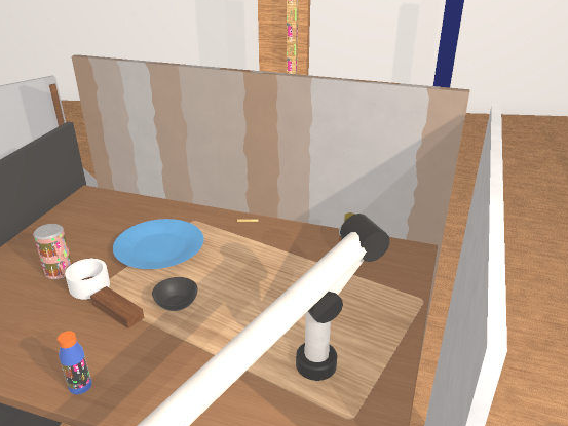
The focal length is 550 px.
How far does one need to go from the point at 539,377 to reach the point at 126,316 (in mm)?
1544

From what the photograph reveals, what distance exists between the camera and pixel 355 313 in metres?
1.186

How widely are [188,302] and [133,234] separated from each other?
0.358 metres

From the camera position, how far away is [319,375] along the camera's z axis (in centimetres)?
101.1

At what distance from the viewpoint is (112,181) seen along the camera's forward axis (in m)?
1.778

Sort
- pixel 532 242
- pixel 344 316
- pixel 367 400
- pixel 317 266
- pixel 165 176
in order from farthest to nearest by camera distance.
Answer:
1. pixel 532 242
2. pixel 165 176
3. pixel 344 316
4. pixel 367 400
5. pixel 317 266

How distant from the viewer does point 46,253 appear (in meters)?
1.247

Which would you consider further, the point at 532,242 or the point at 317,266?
the point at 532,242

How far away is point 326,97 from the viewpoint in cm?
140.9

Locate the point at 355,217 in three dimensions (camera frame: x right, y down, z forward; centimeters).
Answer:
(12.4, 0.7, 94.6)

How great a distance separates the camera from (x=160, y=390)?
100.4 centimetres

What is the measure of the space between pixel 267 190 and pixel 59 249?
61.0 centimetres

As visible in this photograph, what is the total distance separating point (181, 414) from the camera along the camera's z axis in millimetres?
688

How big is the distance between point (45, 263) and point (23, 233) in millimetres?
259

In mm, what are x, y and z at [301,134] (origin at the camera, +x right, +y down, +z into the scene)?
(47, -211, 1483)

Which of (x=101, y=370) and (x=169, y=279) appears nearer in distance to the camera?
(x=101, y=370)

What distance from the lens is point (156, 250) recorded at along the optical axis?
1.383 meters
